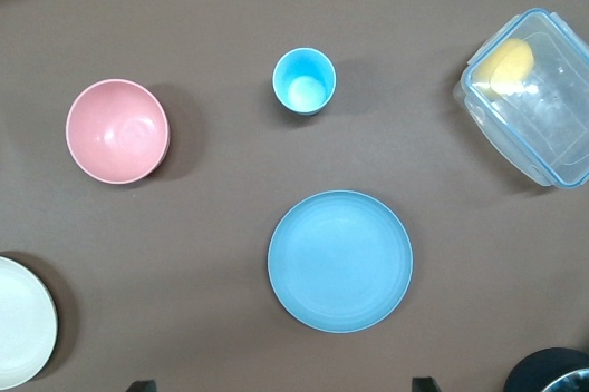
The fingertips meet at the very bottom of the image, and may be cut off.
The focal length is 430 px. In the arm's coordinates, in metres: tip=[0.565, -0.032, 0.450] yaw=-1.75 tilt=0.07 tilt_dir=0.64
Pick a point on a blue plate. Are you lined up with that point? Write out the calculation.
Blue plate: at (340, 247)
Spot straight below the gripper: (320, 247)
Error right in the image: about 0.029 m
Error up in the image: about -0.001 m
Image right, in the arm's axes = (cos(yaw), sin(yaw)) = (cos(-1.75), sin(-1.75)) = (-0.178, -0.984)
Image up, in the arm's axes = (-sin(yaw), cos(yaw)) = (0.984, -0.178)
Move = error right * image right + error up * image up = 0.029 * (-0.178, -0.984) + (-0.001) * (0.984, -0.178) = (-0.006, -0.028) m
Goal = tip + move = (0.565, -0.032) + (-0.006, -0.028) = (0.559, -0.060) m
Distance to move = sqrt((-0.006)^2 + (-0.028)^2) = 0.029 m
Lined up (within 0.02 m)? 0.029 >= 0.02, so no
